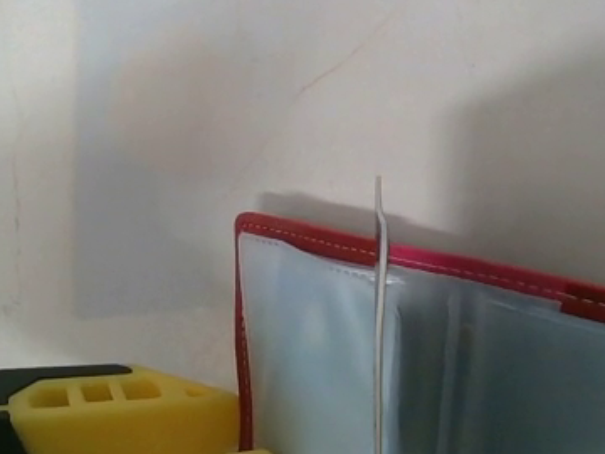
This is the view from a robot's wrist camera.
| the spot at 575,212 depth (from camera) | 4.5 inches |
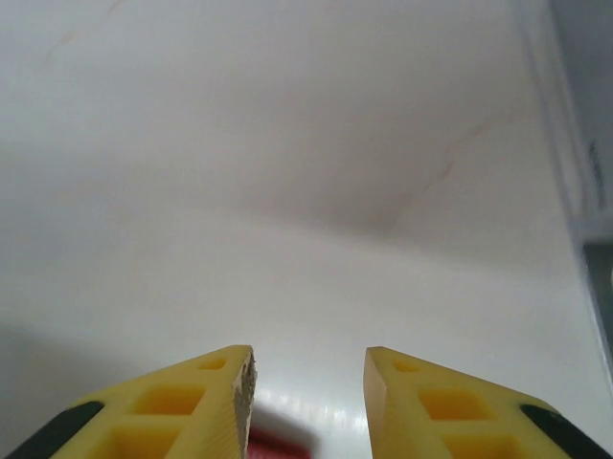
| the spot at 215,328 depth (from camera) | 6.8 inches |
